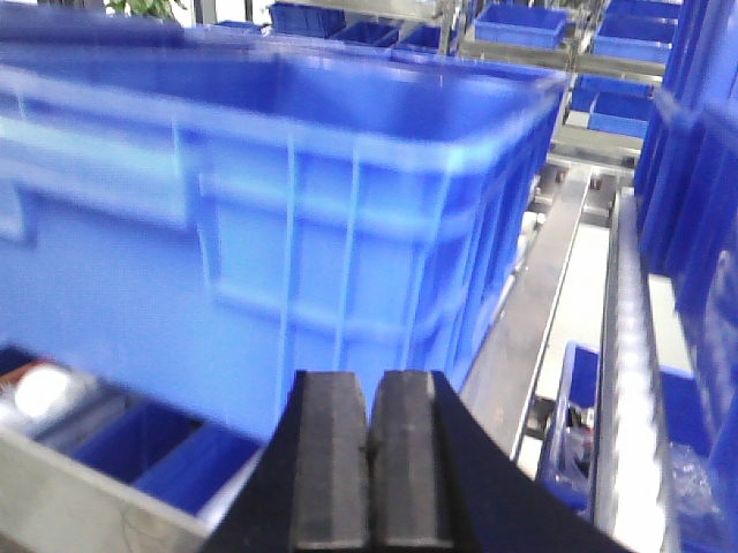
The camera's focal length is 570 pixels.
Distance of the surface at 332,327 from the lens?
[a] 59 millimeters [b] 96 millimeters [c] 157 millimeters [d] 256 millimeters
d

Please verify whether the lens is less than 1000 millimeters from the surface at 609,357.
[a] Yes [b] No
a

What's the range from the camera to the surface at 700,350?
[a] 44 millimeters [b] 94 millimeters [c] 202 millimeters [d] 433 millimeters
d

